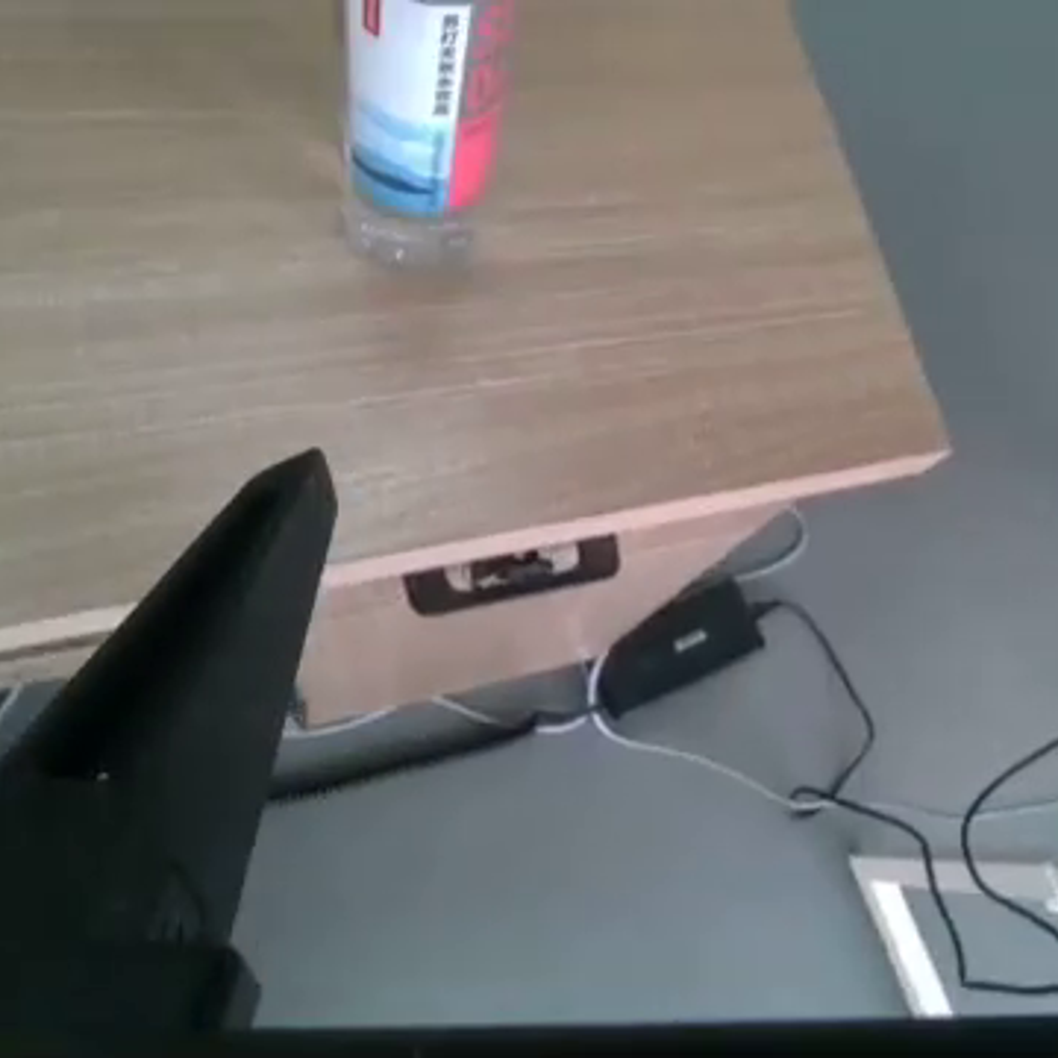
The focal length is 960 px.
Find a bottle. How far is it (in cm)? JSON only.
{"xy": [427, 45], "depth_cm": 28.4}
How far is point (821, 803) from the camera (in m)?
1.212
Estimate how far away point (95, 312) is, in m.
0.364
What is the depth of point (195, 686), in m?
0.082
